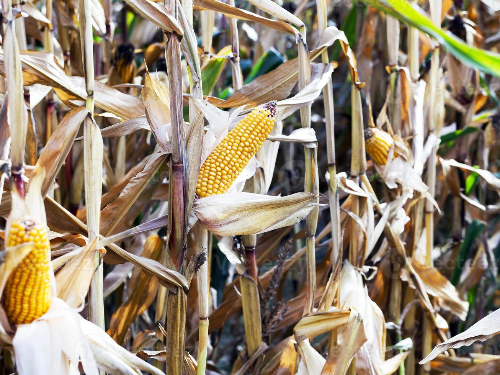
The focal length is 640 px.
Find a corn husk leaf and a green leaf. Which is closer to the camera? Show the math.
Corn husk leaf: at (284, 78), depth ≈ 118.3 cm
Green leaf: at (466, 249), depth ≈ 165.6 cm
Comparison: 118.3 < 165.6
Closer: corn husk leaf
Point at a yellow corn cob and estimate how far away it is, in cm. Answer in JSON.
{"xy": [28, 274], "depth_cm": 82.3}
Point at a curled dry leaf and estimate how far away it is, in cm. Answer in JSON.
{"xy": [57, 80], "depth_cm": 98.3}
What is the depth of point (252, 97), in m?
1.160
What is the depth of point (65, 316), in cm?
86.5
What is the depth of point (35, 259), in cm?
81.8
